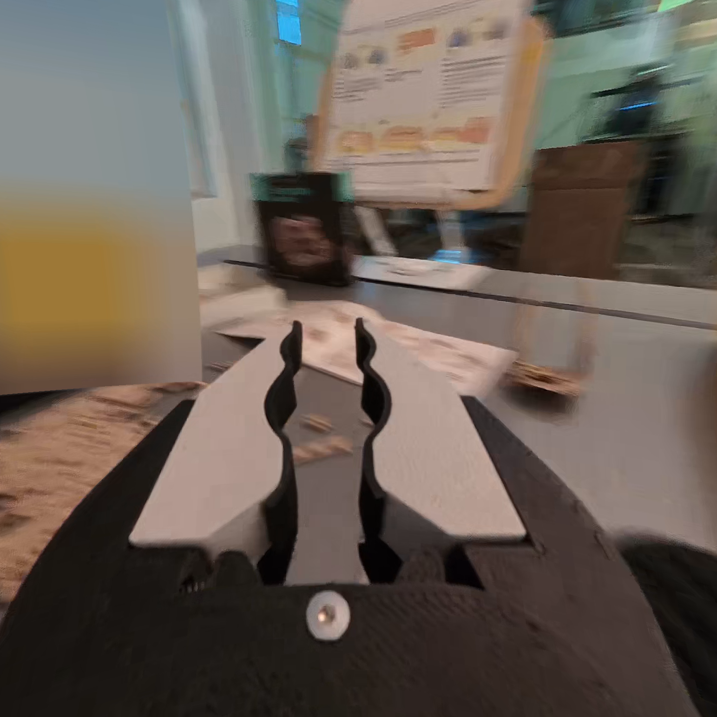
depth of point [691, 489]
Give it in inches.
9.2in
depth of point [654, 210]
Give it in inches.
187.6in
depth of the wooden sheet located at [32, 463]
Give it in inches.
9.7in
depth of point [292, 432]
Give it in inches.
11.1in
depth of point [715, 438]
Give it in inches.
10.8in
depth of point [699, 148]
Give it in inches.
157.9in
